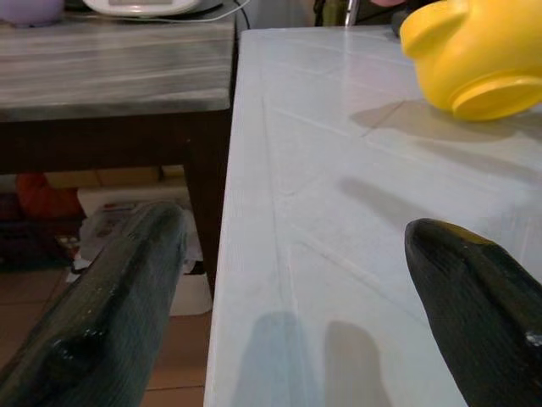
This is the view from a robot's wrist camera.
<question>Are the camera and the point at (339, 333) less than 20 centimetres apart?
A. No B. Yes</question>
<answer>B. Yes</answer>
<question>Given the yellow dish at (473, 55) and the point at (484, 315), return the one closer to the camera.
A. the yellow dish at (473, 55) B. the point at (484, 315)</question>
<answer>B. the point at (484, 315)</answer>
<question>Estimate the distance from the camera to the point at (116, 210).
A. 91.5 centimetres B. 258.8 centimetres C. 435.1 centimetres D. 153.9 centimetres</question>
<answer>A. 91.5 centimetres</answer>
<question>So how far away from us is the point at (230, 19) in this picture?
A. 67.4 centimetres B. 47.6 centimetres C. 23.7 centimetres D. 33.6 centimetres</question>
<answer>A. 67.4 centimetres</answer>
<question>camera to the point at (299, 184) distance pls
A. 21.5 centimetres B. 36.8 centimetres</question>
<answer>A. 21.5 centimetres</answer>
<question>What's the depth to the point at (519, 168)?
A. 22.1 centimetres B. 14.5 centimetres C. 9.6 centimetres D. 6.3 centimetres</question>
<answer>A. 22.1 centimetres</answer>
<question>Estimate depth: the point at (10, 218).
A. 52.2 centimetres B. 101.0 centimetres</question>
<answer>B. 101.0 centimetres</answer>
